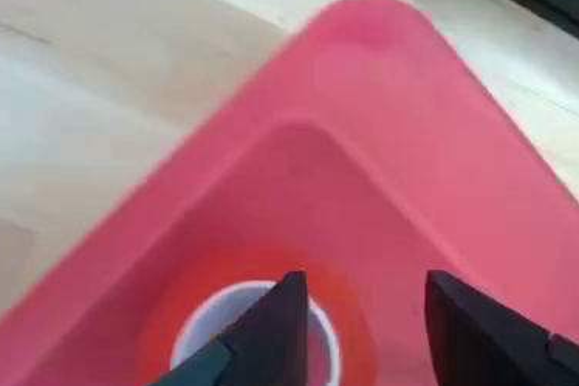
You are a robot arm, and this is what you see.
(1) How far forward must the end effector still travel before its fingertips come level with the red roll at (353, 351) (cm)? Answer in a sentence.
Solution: The approach-axis offset between the TCP and the red roll at (353, 351) is 1.4cm.
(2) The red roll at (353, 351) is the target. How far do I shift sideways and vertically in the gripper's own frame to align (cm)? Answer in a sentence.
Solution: To center the red roll at (353, 351) on the tool axis, the gripper moves 0.5cm to the left and 2.3cm down.
